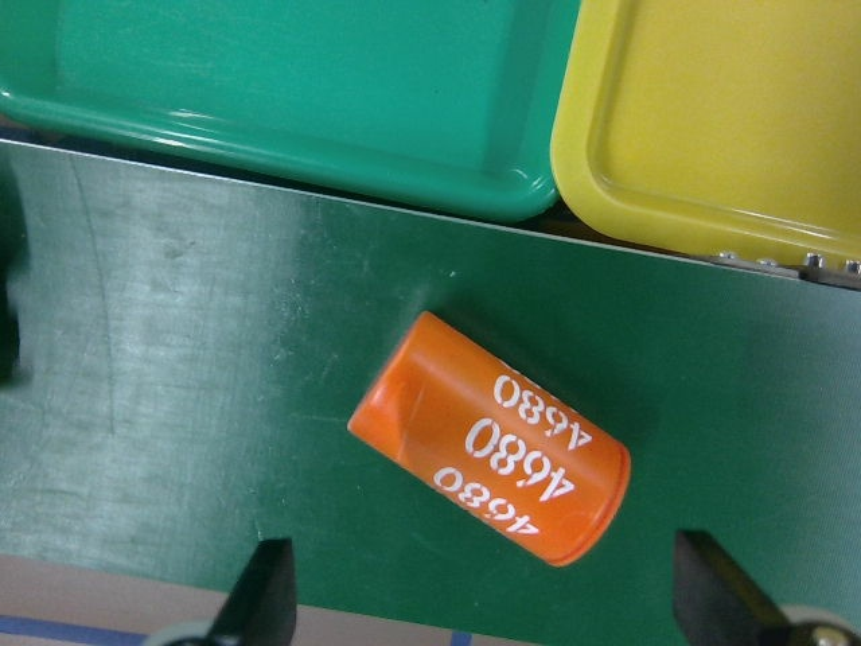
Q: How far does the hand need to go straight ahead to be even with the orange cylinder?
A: 3.1 cm.
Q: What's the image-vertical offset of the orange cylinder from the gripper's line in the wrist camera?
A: Up: 2.7 cm.
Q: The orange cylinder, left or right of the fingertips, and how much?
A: Left: 0.6 cm.
